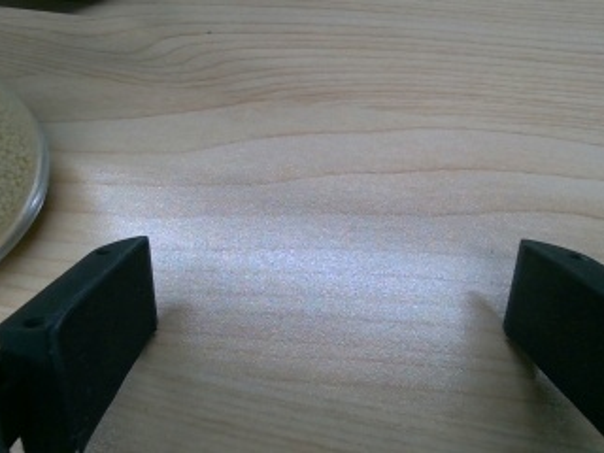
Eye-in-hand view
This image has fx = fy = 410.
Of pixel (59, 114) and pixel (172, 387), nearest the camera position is pixel (172, 387).
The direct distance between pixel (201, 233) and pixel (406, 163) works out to 4 cm.
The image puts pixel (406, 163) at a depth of 7 cm.
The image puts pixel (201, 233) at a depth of 7 cm.
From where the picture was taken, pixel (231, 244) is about 7 cm away.
